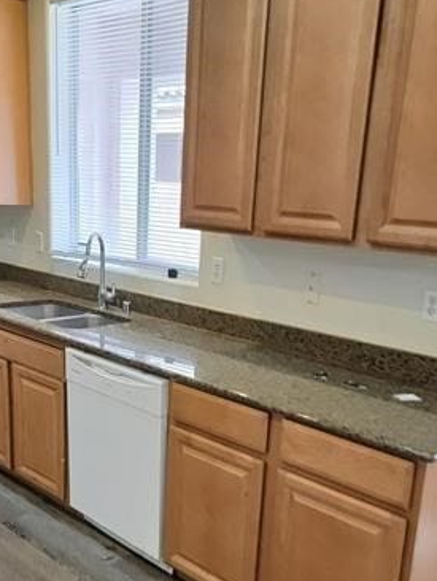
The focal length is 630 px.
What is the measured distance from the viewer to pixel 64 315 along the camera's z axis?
3336mm

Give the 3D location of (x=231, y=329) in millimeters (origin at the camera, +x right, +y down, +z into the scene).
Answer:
(55, 174, 2776)

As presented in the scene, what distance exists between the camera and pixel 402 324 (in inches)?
88.4

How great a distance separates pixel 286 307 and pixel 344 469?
919 mm

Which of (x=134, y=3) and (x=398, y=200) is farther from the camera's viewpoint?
(x=134, y=3)

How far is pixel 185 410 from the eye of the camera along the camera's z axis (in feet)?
7.23

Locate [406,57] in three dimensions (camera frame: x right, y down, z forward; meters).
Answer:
(0.53, -0.66, 1.88)

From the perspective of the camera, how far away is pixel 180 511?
89.7 inches

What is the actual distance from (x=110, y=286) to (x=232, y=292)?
0.84 m

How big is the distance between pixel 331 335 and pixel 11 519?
1.67 m

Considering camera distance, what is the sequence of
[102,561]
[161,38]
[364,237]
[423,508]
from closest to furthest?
[423,508]
[364,237]
[102,561]
[161,38]

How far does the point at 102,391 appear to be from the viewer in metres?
2.49

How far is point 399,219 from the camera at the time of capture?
6.31ft

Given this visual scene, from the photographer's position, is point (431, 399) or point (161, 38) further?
point (161, 38)

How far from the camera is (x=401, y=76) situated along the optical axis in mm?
1895

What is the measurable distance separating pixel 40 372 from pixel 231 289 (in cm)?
94

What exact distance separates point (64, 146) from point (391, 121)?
2.15 m

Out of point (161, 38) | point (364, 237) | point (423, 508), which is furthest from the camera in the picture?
point (161, 38)

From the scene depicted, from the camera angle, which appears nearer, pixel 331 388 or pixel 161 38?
pixel 331 388

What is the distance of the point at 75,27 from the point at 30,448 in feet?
7.20

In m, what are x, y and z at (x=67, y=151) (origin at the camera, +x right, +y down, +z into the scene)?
(-0.84, -0.76, 3.56)

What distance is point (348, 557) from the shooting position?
5.90 ft

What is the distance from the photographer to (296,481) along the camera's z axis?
1.90 meters
